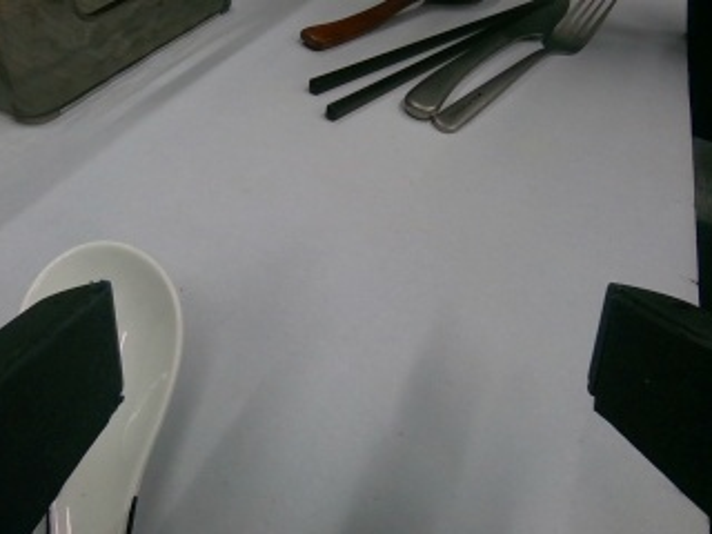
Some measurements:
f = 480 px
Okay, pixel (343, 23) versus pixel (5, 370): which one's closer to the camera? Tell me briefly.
It's pixel (5, 370).

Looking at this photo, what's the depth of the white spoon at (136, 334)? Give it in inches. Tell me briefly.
I'd say 5.1 inches.

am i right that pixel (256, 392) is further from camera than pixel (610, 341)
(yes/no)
Yes

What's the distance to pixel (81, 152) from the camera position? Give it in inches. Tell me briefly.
I'd say 7.2 inches.

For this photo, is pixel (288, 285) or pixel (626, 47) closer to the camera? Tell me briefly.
Pixel (288, 285) is closer.

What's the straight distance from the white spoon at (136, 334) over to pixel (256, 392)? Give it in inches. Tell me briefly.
Close to 1.5 inches.

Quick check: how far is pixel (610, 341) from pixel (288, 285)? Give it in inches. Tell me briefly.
The distance is about 4.1 inches.

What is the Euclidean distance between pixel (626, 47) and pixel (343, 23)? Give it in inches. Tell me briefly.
~7.5 inches

